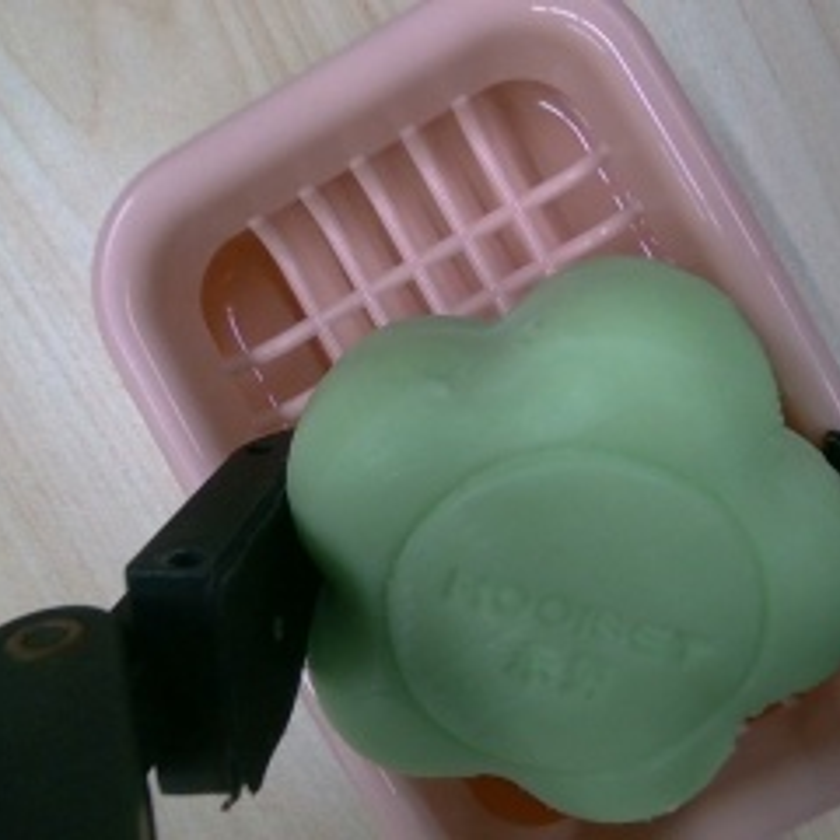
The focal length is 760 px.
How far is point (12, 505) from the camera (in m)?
0.14
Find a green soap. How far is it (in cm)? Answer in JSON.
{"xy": [586, 533], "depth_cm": 6.7}
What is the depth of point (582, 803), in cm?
7.3
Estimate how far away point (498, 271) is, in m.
0.12
